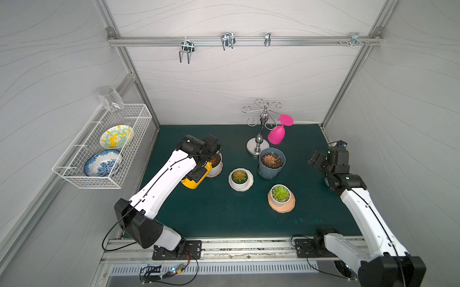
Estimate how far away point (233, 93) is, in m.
1.081
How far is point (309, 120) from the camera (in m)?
1.277
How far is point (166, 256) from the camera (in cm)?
73.1
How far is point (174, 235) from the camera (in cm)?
60.8
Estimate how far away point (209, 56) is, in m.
0.888
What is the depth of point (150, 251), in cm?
75.5
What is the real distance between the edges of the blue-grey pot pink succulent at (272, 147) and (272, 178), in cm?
16.9
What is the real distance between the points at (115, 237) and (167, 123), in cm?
72.1
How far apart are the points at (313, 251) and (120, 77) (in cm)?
120.4
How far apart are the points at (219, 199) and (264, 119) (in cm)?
47.1
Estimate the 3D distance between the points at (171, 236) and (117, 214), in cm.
24.0
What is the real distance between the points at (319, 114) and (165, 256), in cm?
119.9
